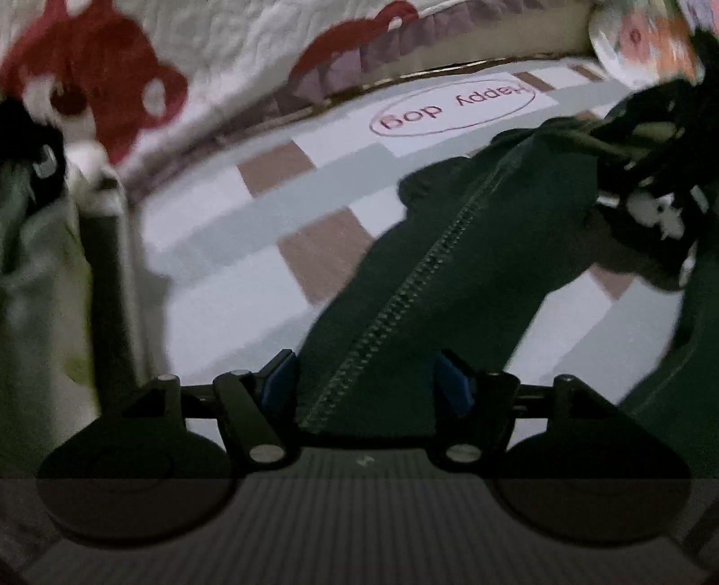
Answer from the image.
Operator: Need the farther of the surface at (x=254, y=146) and the surface at (x=300, y=214) from the camera.
Robot: the surface at (x=254, y=146)
Operator: How much farther from the camera is the surface at (x=588, y=252) than the surface at (x=614, y=363)?
Robot: about 4.2 cm
Operator: Which has the larger distance to the camera, the surface at (x=199, y=41) or the surface at (x=584, y=331)?
Robot: the surface at (x=199, y=41)
Operator: So how far away from us is the surface at (x=252, y=162) in this picture?
Robot: about 29.3 cm
Operator: Can you measure the surface at (x=199, y=41) to the surface at (x=614, y=363)?
Robot: about 46.4 cm
Operator: Between the surface at (x=254, y=146) and the surface at (x=300, y=214), how far is it?
Robot: about 11.5 cm
